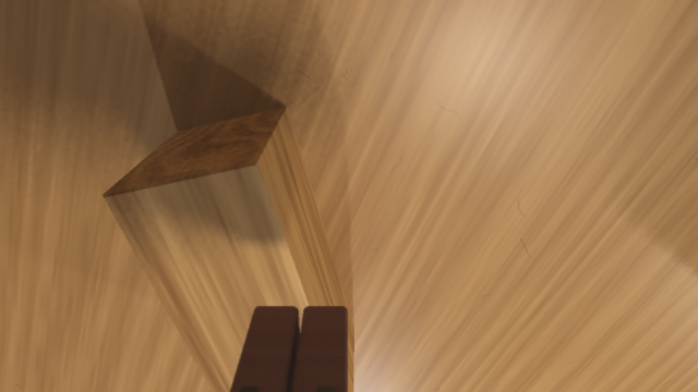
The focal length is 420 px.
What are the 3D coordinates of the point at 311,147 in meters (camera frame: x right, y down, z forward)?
(-0.014, -0.018, 0.160)

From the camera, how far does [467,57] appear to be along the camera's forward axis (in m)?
0.145

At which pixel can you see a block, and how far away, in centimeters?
(228, 234), 11.6 centimeters

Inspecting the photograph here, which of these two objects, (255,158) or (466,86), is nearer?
(255,158)

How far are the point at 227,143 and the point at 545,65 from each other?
0.359 ft

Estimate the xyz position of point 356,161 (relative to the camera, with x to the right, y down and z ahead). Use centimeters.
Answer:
(0.3, -1.3, 16.3)

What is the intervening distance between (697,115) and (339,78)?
0.129 meters

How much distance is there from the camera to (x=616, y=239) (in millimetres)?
177

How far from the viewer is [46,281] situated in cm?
19.1

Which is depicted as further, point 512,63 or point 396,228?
point 396,228

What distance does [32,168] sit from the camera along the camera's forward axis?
0.166 meters

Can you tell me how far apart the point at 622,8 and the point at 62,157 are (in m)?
0.205

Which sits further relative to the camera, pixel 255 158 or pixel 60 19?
pixel 60 19

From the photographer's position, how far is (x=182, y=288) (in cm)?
12.4

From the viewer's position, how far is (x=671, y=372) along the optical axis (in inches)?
8.37

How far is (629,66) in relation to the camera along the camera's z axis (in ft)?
0.477

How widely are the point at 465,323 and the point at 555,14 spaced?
5.31 inches

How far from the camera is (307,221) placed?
14.7cm
